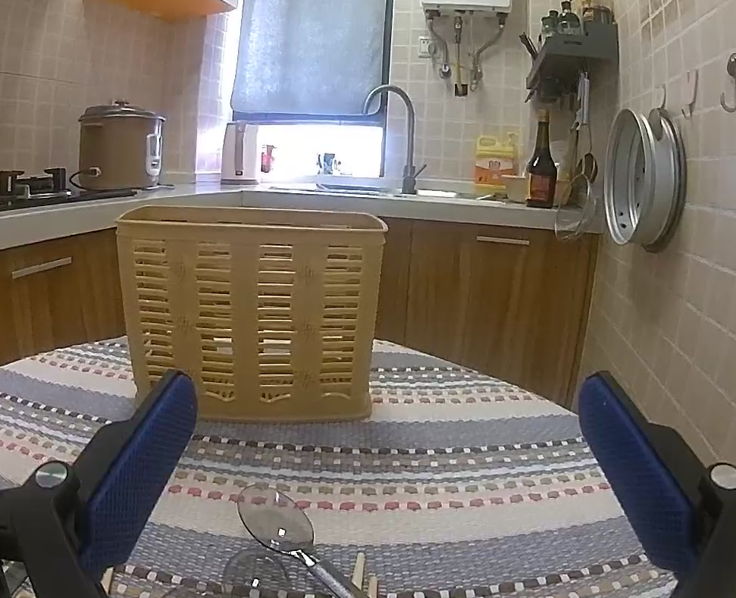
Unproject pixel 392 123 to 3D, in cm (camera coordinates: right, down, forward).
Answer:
(9.1, -68.3, 173.9)

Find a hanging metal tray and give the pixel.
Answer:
(644,183)

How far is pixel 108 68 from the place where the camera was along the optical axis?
133.0 cm

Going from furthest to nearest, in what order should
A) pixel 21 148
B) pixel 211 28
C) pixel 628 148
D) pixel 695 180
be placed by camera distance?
pixel 211 28
pixel 21 148
pixel 628 148
pixel 695 180

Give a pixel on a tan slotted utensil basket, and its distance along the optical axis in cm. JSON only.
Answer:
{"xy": [252, 311], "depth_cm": 31.0}

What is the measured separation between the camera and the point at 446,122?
1.691 m

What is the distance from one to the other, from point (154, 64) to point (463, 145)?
128.6 centimetres

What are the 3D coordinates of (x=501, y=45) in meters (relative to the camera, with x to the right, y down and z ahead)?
(0.507, -0.965, 1.547)

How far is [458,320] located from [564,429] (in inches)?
37.83

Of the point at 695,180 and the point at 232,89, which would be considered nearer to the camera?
the point at 695,180

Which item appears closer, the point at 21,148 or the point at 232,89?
the point at 21,148

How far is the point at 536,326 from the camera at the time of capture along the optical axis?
1250 mm

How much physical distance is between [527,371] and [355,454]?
1090 mm

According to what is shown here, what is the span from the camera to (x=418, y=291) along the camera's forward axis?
4.267 feet

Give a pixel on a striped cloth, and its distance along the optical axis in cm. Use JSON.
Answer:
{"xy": [470, 486], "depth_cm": 28.2}

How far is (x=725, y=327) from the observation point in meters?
0.480

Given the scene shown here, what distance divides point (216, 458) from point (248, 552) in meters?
0.087

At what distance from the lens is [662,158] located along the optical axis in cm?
62.6

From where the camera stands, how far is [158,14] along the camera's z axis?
4.796 feet

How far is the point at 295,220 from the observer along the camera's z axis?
14.22 inches
